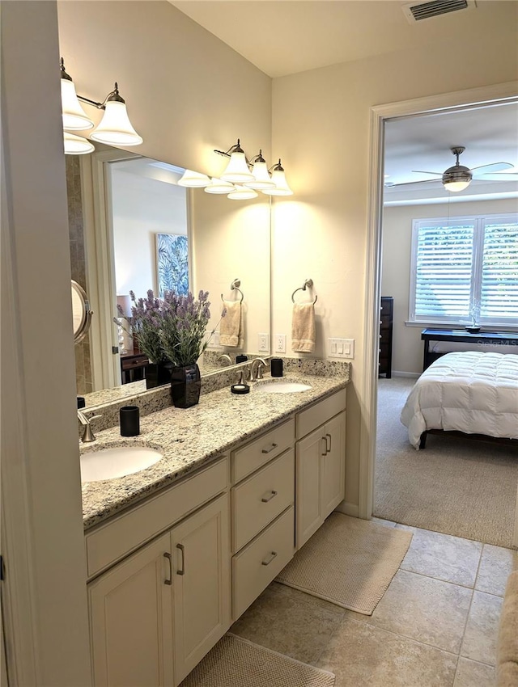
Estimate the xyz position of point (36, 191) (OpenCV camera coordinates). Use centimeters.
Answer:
(-42, -29, 91)

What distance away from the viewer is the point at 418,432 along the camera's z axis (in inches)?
164

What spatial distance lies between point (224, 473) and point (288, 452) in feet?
1.83

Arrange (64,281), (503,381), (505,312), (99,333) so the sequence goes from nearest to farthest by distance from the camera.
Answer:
(64,281), (99,333), (503,381), (505,312)

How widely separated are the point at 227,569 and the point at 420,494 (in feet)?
6.45

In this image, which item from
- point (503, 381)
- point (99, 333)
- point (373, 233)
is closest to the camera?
point (99, 333)

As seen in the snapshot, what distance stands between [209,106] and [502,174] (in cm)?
428

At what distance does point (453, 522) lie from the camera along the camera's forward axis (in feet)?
9.76

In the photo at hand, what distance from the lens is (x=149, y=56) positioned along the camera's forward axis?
210 cm

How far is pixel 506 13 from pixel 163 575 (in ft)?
9.33

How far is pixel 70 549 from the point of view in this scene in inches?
41.8

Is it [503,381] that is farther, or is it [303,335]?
[503,381]

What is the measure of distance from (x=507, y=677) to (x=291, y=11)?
103 inches

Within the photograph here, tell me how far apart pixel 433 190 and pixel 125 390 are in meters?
5.73

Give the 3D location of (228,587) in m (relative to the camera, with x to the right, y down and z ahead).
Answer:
(-0.12, 0.94, 1.87)

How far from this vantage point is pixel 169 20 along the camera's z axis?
7.21ft

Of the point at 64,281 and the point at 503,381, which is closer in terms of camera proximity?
the point at 64,281

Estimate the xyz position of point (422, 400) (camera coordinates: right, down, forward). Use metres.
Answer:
(1.43, 0.50, 4.23)

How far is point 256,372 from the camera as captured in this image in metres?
2.95

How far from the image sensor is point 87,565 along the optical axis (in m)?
1.23

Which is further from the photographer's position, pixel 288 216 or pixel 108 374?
pixel 288 216

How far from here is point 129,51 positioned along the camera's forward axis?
6.54ft

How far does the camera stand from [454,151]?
461 cm
